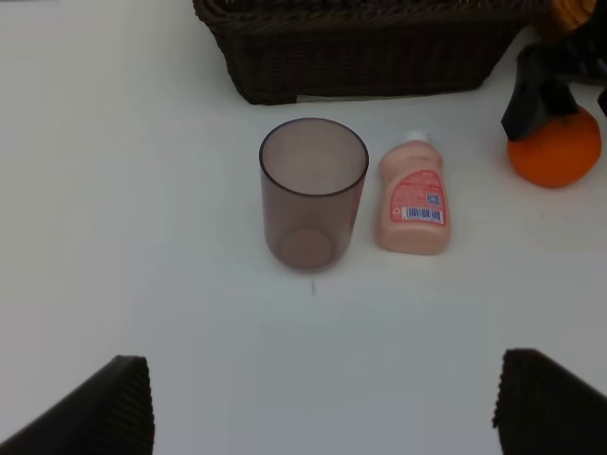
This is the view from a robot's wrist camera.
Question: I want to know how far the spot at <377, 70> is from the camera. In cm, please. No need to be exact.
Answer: 51 cm

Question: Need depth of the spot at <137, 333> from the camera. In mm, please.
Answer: 386 mm

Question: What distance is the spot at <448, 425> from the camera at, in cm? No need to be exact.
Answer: 36 cm

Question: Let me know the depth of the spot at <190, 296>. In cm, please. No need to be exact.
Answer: 40 cm

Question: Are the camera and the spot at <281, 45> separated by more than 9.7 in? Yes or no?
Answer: yes

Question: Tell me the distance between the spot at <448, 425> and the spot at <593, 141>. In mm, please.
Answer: 250 mm

